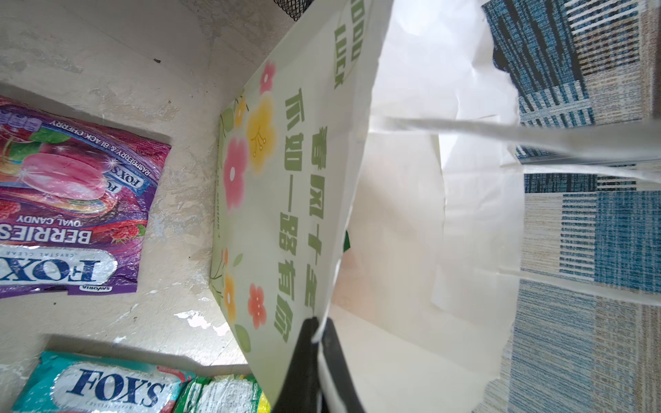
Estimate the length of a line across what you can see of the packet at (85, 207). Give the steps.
Physical span ≈ 15.0 cm
Opposite edges: (85, 122), (85, 293)
Apparent span = 293 - 122 = 171 px
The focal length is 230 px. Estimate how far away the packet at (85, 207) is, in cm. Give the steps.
Distance from the camera = focal length × physical span / apparent span = 230 × 15.0 / 171 = 20.2 cm
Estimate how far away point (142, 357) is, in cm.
25.3
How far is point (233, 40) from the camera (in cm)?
30.9
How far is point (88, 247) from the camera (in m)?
0.21
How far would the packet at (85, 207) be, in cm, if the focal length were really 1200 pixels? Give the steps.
Distance from the camera = focal length × physical span / apparent span = 1200 × 15.0 / 171 = 105.3 cm
